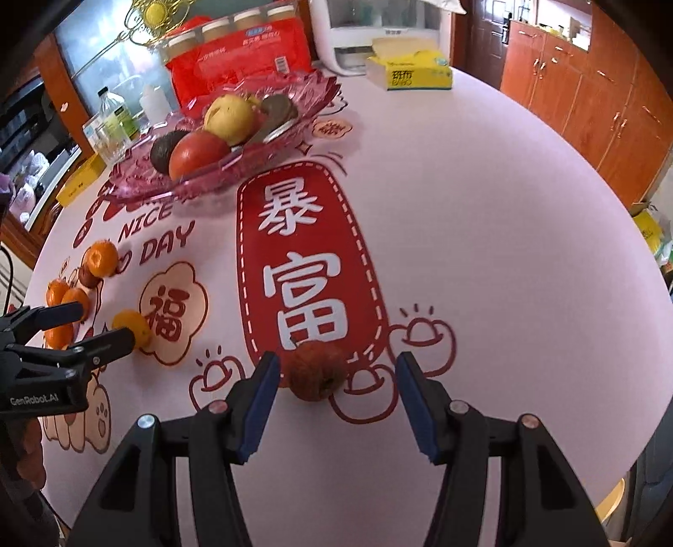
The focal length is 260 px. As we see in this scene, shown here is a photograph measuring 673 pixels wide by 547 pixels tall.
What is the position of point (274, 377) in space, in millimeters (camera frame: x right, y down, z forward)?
(-27, 38, 104)

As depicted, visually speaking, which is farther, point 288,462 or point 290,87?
point 290,87

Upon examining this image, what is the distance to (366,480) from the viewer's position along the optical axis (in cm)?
11.2

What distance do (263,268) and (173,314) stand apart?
83 millimetres

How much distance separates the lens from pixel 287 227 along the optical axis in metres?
0.20

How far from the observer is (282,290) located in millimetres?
172

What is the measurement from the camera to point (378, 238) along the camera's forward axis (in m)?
0.18

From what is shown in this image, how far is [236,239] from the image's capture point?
199 mm

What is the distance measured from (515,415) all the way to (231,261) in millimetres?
228

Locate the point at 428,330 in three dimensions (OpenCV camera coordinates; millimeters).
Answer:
(56, 25, 149)

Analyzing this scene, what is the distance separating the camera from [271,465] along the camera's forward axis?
0.12 metres

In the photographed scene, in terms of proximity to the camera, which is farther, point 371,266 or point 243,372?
point 371,266

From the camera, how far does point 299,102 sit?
0.25 metres

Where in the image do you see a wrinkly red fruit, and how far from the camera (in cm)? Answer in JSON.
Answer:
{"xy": [316, 370], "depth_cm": 12.2}

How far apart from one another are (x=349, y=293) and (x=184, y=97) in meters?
0.51

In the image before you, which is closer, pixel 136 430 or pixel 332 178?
pixel 136 430

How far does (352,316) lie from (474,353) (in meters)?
0.08

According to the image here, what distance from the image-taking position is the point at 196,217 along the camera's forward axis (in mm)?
221
